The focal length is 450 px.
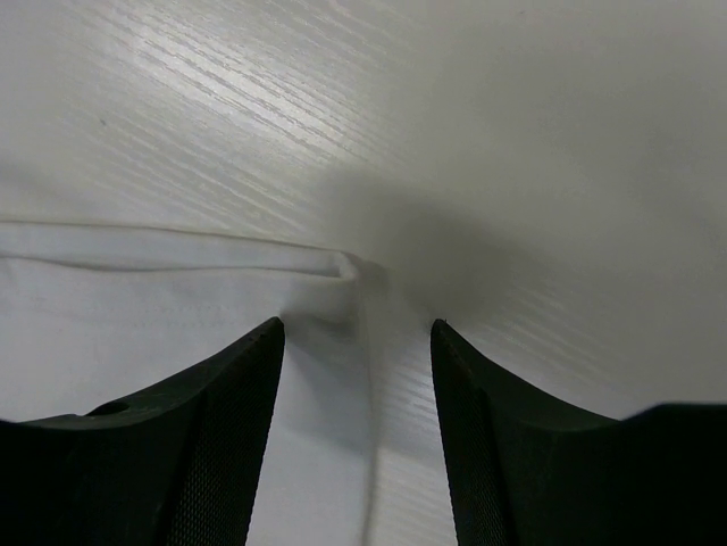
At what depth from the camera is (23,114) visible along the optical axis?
14.2cm

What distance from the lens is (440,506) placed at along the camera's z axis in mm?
179

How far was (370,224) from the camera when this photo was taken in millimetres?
142

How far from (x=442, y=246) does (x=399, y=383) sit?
0.176 feet

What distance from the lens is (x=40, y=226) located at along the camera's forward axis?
0.504 feet

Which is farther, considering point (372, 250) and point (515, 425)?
point (372, 250)

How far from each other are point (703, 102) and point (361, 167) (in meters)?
0.097

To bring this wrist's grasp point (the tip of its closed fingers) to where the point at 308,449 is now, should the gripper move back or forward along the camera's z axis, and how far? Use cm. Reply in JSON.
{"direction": "forward", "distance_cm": 2.7}

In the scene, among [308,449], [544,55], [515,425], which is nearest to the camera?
[515,425]

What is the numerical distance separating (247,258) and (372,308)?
0.046 metres

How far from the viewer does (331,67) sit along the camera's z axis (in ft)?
0.420

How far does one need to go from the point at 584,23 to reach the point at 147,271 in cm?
15.6

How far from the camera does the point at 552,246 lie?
0.454ft

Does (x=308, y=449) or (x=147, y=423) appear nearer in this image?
(x=147, y=423)

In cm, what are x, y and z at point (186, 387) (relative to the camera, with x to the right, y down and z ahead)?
(-3.7, 2.3, 8.8)

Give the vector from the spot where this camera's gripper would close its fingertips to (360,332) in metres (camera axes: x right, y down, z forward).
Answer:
(0.001, 0.003, 0.007)

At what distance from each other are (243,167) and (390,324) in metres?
0.070

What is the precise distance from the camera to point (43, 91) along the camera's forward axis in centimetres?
13.9

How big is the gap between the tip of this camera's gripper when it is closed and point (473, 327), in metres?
0.039

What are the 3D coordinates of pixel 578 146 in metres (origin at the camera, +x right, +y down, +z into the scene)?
(0.059, -0.036, 0.128)

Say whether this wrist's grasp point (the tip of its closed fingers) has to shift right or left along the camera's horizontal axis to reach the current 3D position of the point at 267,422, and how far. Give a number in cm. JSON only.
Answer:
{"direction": "left", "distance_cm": 2.4}

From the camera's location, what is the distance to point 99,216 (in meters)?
0.151

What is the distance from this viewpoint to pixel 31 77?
0.138 metres

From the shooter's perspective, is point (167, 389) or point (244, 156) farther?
point (244, 156)

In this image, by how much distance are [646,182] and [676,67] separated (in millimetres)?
31

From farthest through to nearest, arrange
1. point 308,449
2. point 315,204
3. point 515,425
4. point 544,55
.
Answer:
point 308,449, point 315,204, point 544,55, point 515,425

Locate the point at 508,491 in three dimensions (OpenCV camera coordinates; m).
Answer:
(0.019, 0.031, 0.062)
